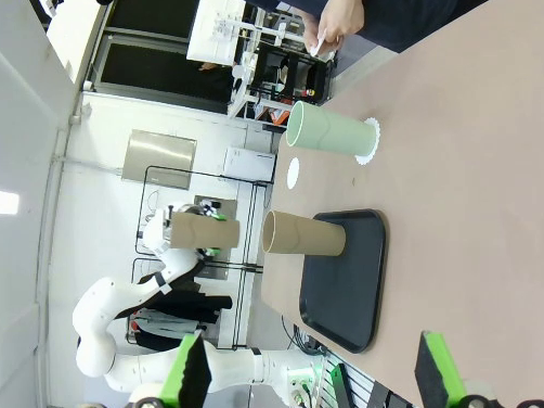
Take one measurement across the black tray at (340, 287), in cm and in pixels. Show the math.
True span: about 26.7 cm
Opposite edges: (335, 342), (349, 212)
Apparent span = sqrt((349 - 335)^2 + (342 - 212)^2) = 131 px
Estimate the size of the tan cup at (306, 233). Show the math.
True span: about 17.0 cm
Opposite edges: (262, 231), (344, 235)
Apparent span = sqrt((344 - 262)^2 + (235 - 231)^2) = 82 px
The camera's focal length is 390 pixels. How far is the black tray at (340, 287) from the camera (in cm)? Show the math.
Distance = focal length * true span / apparent span = 390 * 26.7 / 131 = 79.5 cm
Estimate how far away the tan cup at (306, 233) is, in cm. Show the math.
Distance = focal length * true span / apparent span = 390 * 17.0 / 82 = 80.9 cm
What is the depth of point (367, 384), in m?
0.902
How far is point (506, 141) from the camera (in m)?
0.423
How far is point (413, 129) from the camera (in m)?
0.616
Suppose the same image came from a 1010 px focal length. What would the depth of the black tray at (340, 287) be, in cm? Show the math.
Distance = focal length * true span / apparent span = 1010 * 26.7 / 131 = 205.9 cm
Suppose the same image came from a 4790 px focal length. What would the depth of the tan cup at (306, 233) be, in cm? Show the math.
Distance = focal length * true span / apparent span = 4790 * 17.0 / 82 = 993.0 cm
